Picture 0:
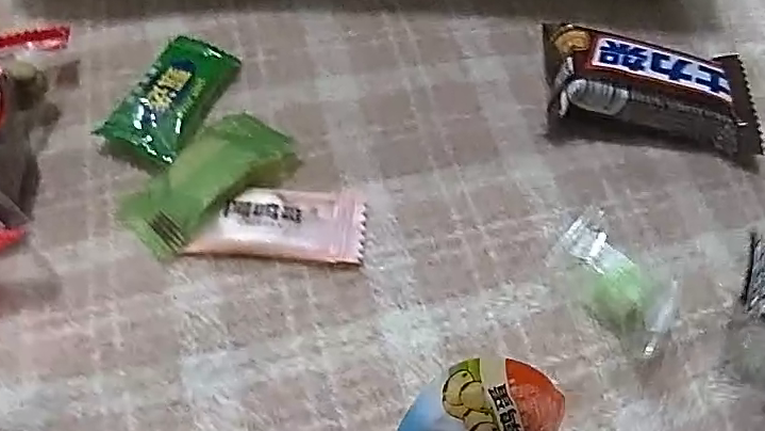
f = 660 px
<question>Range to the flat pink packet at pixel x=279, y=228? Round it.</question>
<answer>~16 centimeters</answer>
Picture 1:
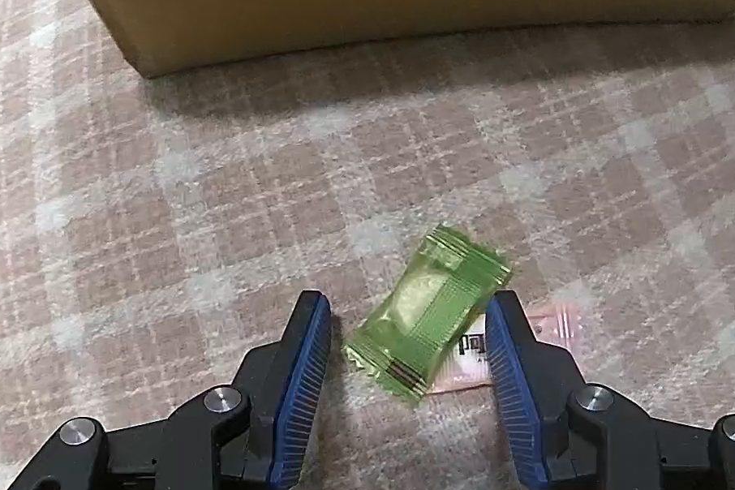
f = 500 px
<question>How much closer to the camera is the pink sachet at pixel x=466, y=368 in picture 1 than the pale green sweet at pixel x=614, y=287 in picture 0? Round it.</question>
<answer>5 centimeters</answer>
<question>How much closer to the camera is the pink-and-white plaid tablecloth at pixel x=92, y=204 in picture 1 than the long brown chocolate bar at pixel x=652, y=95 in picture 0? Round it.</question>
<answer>5 centimeters</answer>
